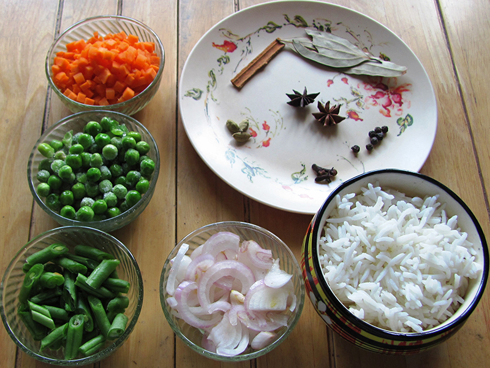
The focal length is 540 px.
Of the bowl of green peas at (94, 169) and the point at (484, 51), the shallower in depth is the bowl of green peas at (94, 169).
The bowl of diced carrot at (105, 64) and the bowl of sliced onion at (232, 291) are 19.6 cm apart.
As far as I can tell, the bowl of sliced onion at (232, 291) is 35.5 cm from the camera.
distance from the bowl of green peas at (94, 169) to the cinnamon stick at (257, 64) is roughly 16.8 cm
The distance from the point at (389, 87) to the green bean piece at (74, 336) is 31.2 cm.
The green bean piece at (74, 336) has a depth from the camera of 34.1 cm.
